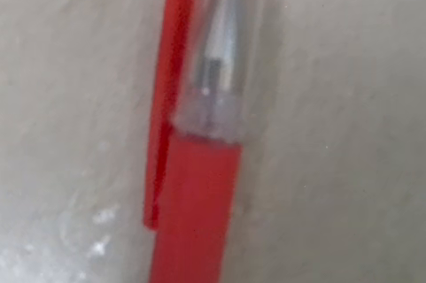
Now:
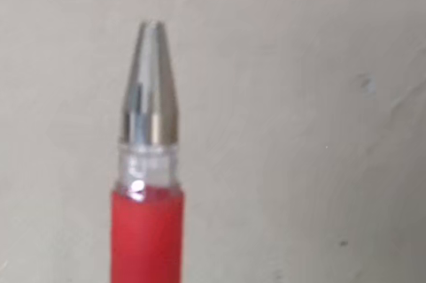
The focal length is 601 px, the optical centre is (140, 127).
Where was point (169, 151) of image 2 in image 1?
moved
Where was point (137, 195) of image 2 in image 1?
moved
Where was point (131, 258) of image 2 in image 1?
moved
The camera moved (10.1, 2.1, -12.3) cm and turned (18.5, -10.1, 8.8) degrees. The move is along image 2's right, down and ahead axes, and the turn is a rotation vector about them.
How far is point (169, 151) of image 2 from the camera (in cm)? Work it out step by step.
Match in image 1: it moved, so can't triangulate
Depth by eye ≈ 8.1 cm
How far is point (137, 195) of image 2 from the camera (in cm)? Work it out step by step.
Match in image 1: it moved, so can't triangulate
Depth by eye ≈ 8.0 cm
